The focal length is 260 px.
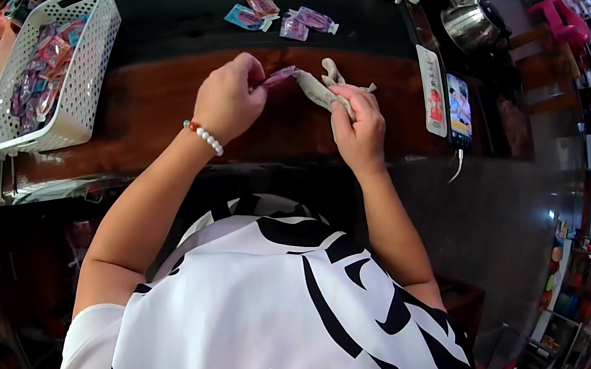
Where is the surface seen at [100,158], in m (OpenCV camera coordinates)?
(-0.299, -0.049, 0.317)

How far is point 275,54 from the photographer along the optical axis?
0.384m

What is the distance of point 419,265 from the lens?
33.7 centimetres

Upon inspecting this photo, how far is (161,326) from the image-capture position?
0.158m

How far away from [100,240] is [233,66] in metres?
0.252

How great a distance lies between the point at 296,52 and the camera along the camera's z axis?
386 mm

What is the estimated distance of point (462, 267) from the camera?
51.86 inches

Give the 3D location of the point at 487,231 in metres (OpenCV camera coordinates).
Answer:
(1.239, 0.259, 1.293)

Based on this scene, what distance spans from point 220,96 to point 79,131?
21.7cm

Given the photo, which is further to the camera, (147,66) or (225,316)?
(147,66)

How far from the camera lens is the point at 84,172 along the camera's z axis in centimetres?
31.1

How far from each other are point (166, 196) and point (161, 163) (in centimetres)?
3.8

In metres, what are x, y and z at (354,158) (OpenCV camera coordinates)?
(0.080, -0.036, 0.345)

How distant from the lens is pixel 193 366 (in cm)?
13.6

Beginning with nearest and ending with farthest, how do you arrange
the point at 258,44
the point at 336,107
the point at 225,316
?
the point at 225,316 < the point at 336,107 < the point at 258,44

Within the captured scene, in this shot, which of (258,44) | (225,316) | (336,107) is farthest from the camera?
(258,44)

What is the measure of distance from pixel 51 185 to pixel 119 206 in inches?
13.88

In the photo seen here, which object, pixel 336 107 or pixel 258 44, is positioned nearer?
pixel 336 107

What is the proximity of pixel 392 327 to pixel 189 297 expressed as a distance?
18.5 centimetres

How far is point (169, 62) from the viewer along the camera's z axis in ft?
1.218

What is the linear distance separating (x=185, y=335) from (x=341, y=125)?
0.987 feet

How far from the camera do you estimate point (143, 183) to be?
0.808 feet
